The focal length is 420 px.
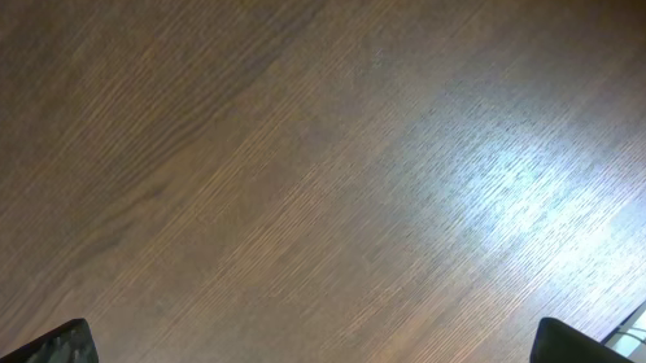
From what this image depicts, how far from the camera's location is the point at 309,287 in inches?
13.02

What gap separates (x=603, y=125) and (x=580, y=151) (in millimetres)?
26

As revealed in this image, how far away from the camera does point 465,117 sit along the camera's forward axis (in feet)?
1.033

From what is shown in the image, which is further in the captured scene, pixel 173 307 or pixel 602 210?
pixel 602 210

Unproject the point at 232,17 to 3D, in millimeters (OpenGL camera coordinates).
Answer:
(-59, 108, -278)

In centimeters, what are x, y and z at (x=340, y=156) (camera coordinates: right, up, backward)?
(1.3, 1.8, -30.9)

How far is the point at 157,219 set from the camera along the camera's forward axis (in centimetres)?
30.2

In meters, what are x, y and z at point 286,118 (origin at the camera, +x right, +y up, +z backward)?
(-0.026, 0.044, -0.298)

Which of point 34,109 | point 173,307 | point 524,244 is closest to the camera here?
point 34,109

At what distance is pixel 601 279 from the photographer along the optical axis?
14.39 inches

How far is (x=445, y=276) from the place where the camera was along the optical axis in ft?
1.131

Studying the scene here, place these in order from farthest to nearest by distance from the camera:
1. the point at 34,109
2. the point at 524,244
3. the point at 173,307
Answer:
the point at 524,244
the point at 173,307
the point at 34,109

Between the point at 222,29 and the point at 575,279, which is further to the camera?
the point at 575,279

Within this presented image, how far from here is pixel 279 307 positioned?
0.331m

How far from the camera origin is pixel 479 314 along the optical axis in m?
0.358

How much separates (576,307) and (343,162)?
250 mm

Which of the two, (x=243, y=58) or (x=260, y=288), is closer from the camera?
(x=243, y=58)

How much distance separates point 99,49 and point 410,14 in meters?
0.209

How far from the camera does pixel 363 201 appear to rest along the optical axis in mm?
320

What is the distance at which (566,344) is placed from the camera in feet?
0.271

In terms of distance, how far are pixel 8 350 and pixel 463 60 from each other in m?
0.402

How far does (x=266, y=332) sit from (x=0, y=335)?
0.198m

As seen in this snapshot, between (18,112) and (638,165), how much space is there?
465 mm
